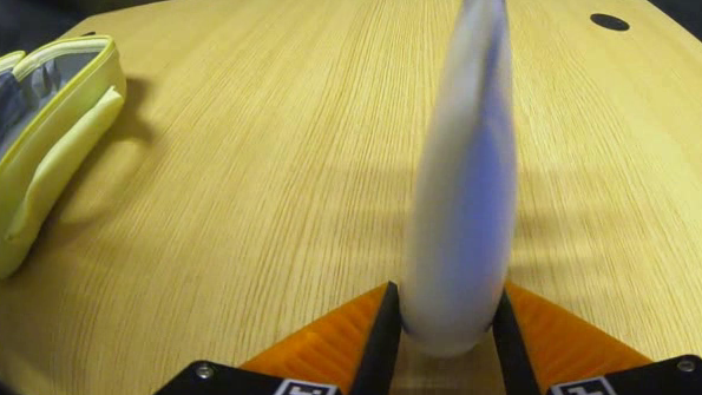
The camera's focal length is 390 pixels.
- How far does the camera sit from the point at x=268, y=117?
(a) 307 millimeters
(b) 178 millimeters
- a
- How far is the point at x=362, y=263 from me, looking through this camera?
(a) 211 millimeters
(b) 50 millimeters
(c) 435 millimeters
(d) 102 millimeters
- a
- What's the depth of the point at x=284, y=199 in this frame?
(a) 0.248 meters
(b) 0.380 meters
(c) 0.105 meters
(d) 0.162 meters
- a
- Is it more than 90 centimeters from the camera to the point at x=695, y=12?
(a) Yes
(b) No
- b
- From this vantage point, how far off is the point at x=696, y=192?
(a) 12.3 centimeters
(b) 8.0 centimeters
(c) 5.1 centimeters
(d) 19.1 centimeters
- d
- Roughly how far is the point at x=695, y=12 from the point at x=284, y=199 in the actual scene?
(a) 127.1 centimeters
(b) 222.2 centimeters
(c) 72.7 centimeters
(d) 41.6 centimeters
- c
